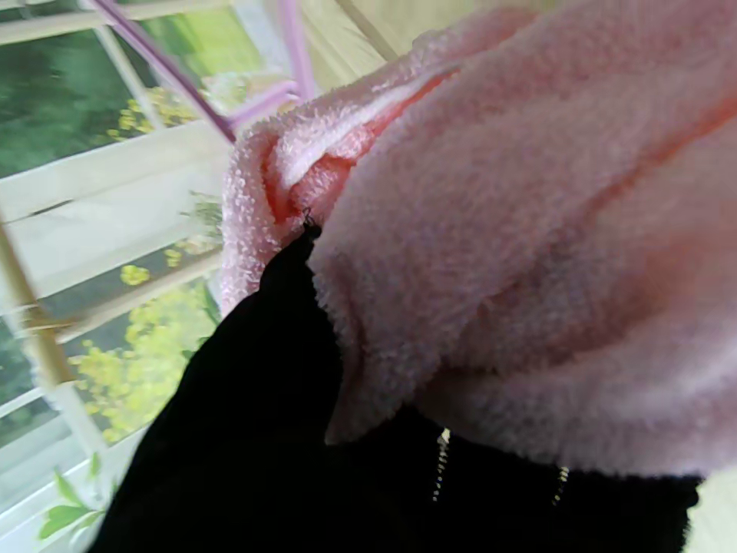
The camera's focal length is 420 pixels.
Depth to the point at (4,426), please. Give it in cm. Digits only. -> 41.4
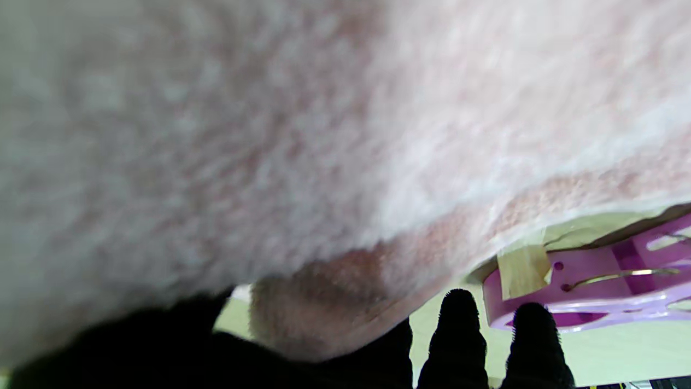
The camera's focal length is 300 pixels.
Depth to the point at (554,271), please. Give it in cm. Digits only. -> 14.7
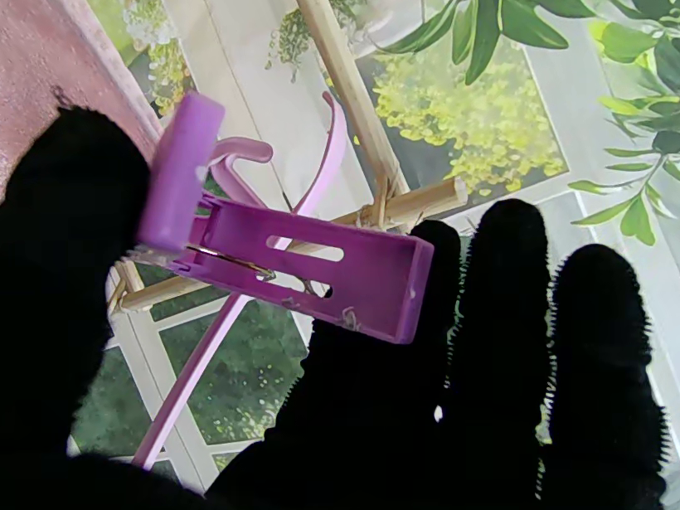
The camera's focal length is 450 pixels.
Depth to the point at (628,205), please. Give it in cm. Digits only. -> 41.9
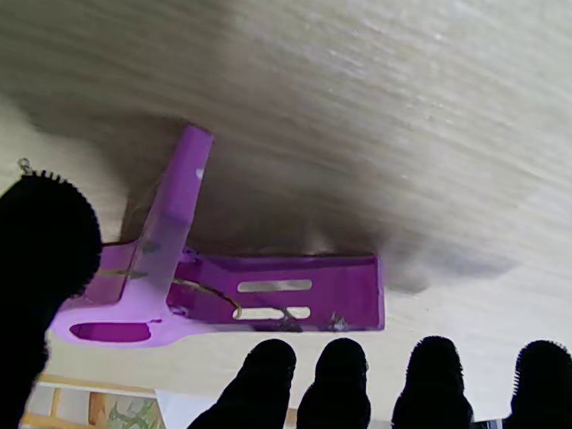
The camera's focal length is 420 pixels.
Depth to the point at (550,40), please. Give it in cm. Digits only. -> 7.9
